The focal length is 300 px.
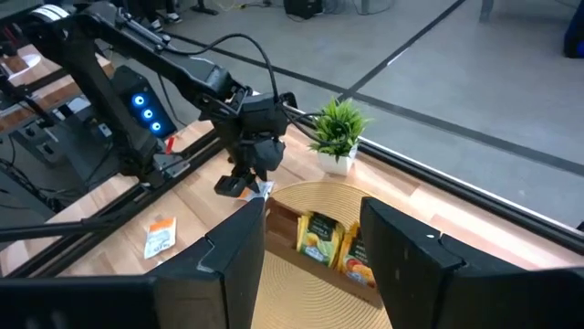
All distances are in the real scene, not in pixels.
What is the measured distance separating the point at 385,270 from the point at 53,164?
9.162 ft

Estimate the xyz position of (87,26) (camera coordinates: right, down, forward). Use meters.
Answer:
(-0.297, -0.197, 0.430)

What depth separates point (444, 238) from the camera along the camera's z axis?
7.5 centimetres

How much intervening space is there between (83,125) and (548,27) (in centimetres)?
371.2

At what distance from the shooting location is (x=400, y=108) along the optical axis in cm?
206.0

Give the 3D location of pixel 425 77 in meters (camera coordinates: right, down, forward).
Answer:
(1.025, -0.637, 2.243)

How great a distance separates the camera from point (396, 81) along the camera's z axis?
7.485ft

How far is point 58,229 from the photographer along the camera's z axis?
579 mm

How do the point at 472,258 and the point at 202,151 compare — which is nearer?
the point at 472,258

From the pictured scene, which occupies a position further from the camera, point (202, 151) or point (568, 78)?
point (568, 78)

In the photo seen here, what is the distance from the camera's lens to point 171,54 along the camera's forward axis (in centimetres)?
46.4

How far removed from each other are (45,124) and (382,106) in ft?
6.339

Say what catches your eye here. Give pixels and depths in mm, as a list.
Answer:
- tray (315,264): 479 mm

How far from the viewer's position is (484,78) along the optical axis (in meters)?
2.099

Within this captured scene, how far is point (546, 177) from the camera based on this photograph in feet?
4.813

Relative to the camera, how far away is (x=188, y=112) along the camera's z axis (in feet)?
8.408

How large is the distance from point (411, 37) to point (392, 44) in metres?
0.189

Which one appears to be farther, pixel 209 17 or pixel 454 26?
pixel 209 17
